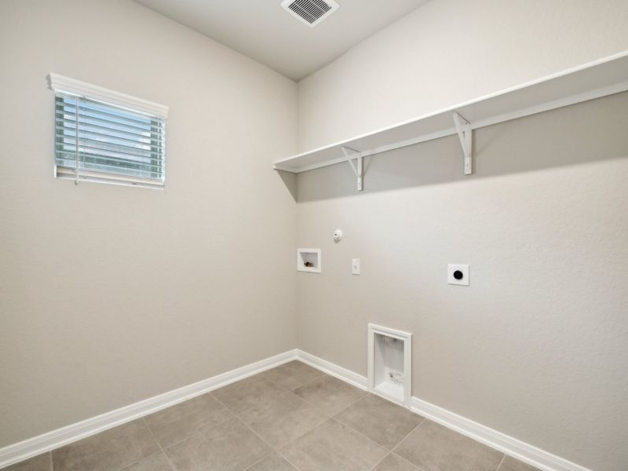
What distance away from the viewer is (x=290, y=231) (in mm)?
3024

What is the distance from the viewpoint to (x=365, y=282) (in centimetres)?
243

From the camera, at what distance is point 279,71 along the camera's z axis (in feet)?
9.58

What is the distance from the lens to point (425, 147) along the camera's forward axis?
2.07 m

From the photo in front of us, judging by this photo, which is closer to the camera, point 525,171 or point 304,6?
point 525,171

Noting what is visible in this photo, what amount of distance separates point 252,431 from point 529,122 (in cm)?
248

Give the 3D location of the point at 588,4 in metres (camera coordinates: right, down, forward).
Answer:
(1.36, -1.15, 1.45)

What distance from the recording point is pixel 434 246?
2.00 metres

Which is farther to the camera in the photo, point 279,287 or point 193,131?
point 279,287

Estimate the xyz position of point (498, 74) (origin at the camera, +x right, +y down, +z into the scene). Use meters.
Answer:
(1.10, -0.96, 1.74)

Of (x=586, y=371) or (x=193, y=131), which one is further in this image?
(x=193, y=131)

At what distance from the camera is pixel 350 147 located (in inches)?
93.6

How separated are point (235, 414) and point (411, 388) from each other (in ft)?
4.13

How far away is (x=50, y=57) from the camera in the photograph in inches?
68.8

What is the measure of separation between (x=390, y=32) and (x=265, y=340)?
283cm

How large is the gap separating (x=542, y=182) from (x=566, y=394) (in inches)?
43.7

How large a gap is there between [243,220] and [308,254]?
771mm

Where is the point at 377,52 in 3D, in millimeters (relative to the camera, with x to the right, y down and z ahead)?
(516, -1471, 2361)

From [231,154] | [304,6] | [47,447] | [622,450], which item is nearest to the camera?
[622,450]

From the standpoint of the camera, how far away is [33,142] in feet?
5.58

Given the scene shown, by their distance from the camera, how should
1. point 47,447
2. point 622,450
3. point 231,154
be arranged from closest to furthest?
point 622,450
point 47,447
point 231,154

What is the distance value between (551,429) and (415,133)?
187cm

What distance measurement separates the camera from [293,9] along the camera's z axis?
2093mm
